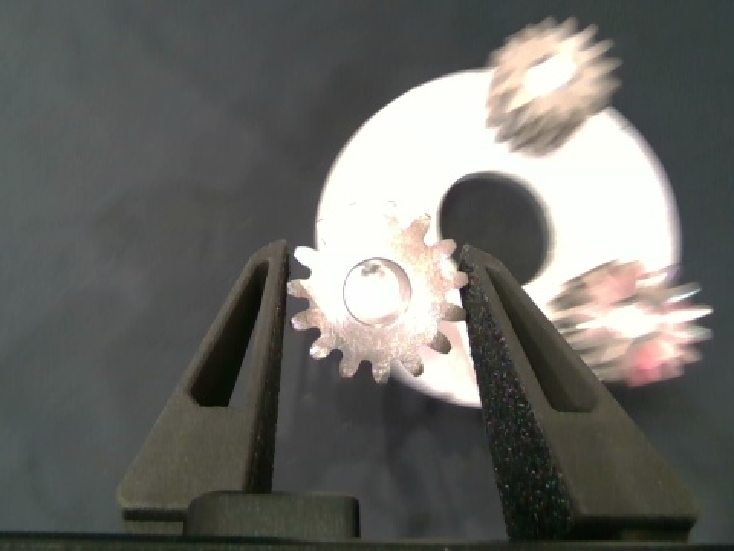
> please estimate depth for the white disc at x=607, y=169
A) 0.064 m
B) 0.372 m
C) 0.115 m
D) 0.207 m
D
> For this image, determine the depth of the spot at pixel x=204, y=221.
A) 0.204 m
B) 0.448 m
A
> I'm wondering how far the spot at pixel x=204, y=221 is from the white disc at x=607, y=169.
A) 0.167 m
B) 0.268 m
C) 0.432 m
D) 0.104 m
A
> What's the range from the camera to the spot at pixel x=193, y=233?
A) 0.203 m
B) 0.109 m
A
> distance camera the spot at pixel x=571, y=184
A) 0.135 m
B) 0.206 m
B
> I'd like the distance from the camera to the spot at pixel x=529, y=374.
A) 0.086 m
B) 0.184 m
A
